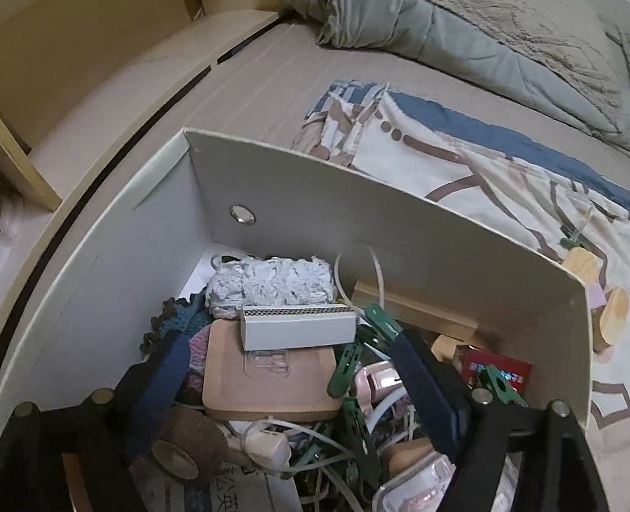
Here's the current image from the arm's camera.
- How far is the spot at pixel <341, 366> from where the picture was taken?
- 164 millimeters
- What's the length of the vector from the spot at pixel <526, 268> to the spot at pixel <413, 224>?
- 74 millimeters
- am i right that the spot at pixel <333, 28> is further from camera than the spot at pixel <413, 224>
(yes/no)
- yes
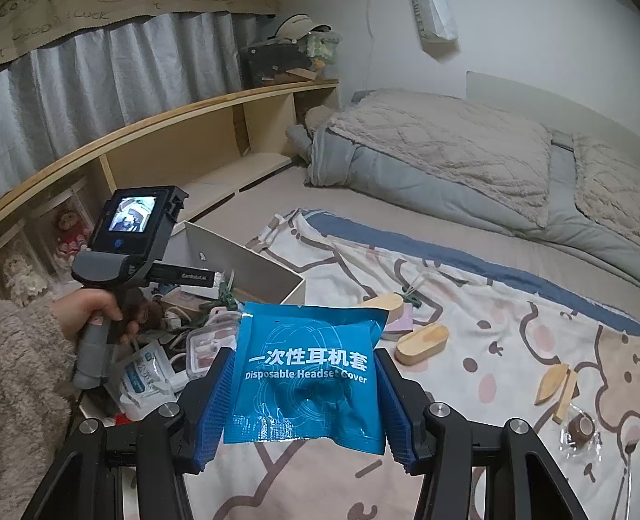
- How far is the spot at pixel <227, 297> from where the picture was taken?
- 403 millimeters
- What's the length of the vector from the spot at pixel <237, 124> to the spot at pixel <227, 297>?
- 910 millimeters
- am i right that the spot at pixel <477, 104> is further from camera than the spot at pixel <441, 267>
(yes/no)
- yes
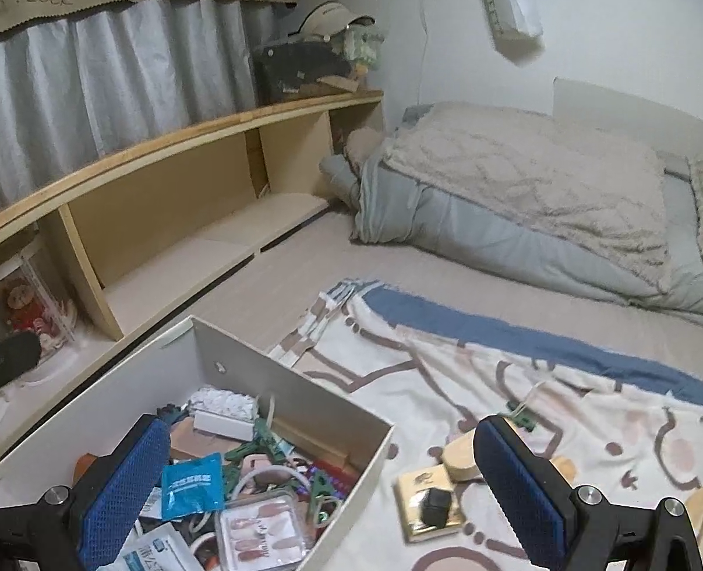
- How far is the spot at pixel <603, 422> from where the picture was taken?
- 347 millimeters
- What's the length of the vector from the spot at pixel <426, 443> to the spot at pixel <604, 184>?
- 675 millimeters
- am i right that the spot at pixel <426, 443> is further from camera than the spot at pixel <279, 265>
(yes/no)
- no
